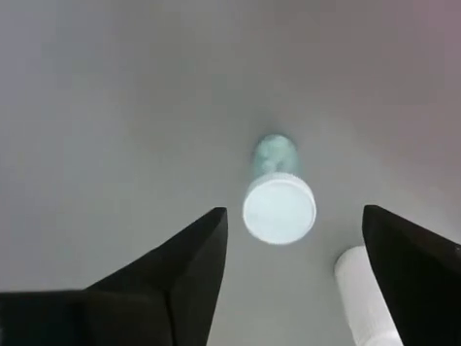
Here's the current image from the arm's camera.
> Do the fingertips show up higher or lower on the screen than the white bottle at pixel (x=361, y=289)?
Higher.
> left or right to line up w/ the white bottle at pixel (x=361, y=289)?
Right.
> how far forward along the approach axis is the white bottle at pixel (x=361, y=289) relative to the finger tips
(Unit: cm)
3.8 centimeters.
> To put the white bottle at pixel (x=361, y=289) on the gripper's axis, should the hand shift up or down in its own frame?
Down.
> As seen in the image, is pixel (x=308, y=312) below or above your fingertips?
Below.
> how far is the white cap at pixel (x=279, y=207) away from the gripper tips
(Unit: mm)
13 millimeters.
